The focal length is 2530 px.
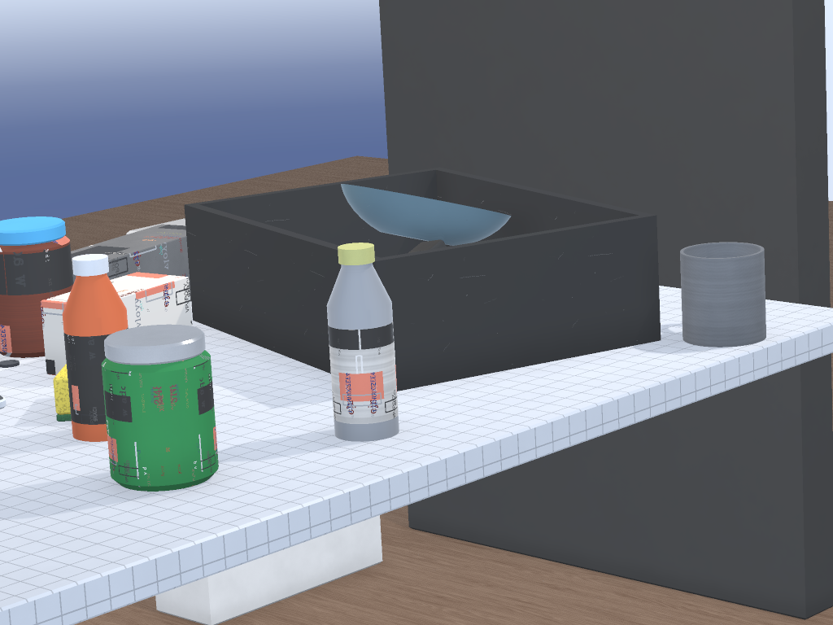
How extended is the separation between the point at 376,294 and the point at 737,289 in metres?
0.419

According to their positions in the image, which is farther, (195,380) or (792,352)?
(792,352)

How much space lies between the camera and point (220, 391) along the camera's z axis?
2.283 metres

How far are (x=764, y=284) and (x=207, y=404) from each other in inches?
24.55

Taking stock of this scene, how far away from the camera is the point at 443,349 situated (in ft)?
7.436

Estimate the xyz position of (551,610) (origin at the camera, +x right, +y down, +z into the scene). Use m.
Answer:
(0.214, 0.475, 4.032)

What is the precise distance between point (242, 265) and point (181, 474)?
0.515 meters

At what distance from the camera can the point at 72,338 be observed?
2122mm

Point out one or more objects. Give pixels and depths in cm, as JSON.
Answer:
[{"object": "bottle", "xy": [362, 349], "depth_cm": 207.3}, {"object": "bowl", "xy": [422, 216], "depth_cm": 244.3}]

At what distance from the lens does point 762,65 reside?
3774 millimetres

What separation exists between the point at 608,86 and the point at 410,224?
5.200 feet

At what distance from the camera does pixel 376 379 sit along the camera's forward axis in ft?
6.828

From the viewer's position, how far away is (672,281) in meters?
3.974

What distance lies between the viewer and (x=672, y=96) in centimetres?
390.2

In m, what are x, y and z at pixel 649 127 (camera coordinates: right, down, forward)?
(0.363, -0.288, 3.945)

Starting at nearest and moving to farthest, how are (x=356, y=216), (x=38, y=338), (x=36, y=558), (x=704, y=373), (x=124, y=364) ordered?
(x=36, y=558) < (x=124, y=364) < (x=704, y=373) < (x=38, y=338) < (x=356, y=216)

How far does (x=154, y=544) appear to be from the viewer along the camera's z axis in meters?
1.844

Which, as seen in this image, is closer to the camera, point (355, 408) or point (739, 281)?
point (355, 408)
